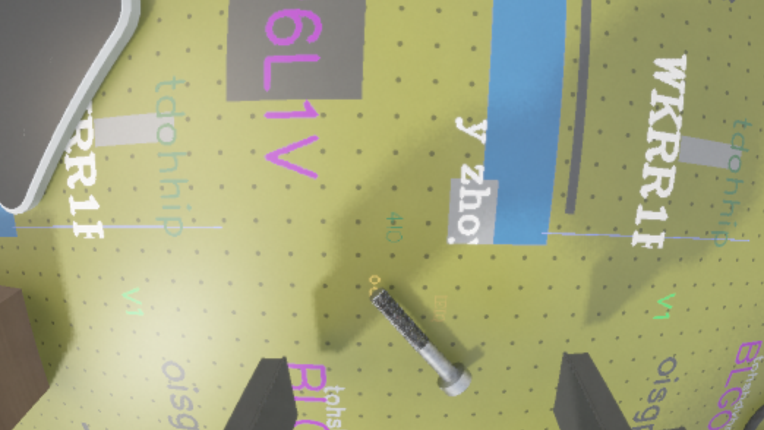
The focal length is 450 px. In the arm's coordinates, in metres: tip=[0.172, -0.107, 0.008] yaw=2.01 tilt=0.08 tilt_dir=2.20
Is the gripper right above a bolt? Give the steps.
Bolt: pixel (450, 373)
Where the gripper would land: (419, 349)
Offset right in the image ≈ 0.008 m
Offset up in the image ≈ -0.004 m
Image right, in the arm's axes = (cos(yaw), sin(yaw)) = (cos(2.01), sin(2.01)) = (-0.425, 0.905)
Image up, in the arm's axes = (-sin(yaw), cos(yaw)) = (-0.905, -0.425)
Move = offset right × image right + offset up × image up = 0.008 × (-0.425, 0.905) + (-0.004) × (-0.905, -0.425) = (0.000, 0.009) m
New position = tip + move = (0.172, -0.107) + (0.000, 0.009) = (0.172, -0.098) m
Distance to move = √(0.000² + 0.009²) = 0.009 m
Lined up (within 0.02 m)? 0.009 < 0.02, so yes
